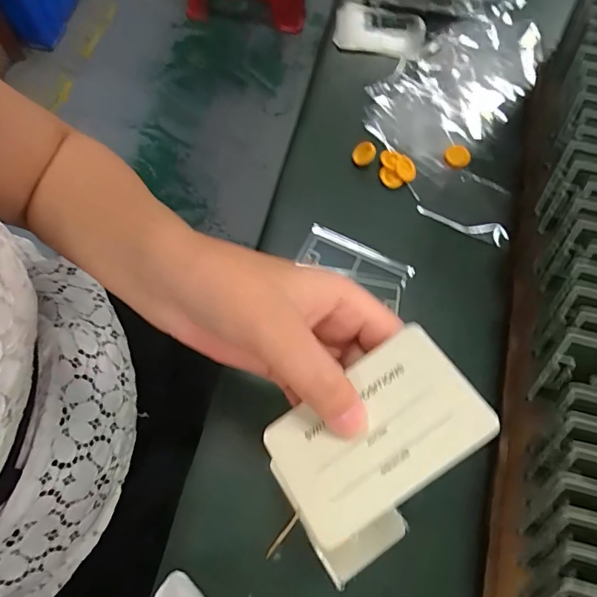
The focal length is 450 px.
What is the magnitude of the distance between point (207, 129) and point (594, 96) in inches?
47.58

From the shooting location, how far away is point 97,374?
0.39 metres

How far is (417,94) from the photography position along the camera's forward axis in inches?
16.98

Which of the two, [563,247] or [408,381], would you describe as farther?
[563,247]

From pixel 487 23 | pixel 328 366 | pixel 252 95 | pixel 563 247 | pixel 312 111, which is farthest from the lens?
pixel 252 95

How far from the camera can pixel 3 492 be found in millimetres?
331

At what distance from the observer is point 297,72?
4.849 feet

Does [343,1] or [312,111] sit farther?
[343,1]

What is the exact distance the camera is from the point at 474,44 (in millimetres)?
454

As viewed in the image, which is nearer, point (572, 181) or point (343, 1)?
point (572, 181)

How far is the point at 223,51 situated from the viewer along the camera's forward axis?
1.46 meters

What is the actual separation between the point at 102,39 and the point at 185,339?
5.433 feet

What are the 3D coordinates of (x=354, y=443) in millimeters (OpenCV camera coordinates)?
(23, 60, 186)

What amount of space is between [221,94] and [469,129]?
1.21 m

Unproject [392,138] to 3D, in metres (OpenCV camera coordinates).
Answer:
(0.087, -0.147, 0.412)

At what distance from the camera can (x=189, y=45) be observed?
59.30 inches

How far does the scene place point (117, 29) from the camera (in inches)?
60.28

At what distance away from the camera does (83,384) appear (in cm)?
37.8

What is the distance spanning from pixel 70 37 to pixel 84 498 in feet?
5.28

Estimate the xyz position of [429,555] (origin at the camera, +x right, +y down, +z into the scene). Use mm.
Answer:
(88, 172, 301)

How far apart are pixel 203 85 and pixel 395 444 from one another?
56.40 inches

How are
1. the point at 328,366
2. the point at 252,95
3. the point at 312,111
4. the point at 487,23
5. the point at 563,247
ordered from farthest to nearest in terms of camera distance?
the point at 252,95
the point at 487,23
the point at 312,111
the point at 563,247
the point at 328,366

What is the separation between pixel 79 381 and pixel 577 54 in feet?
1.47
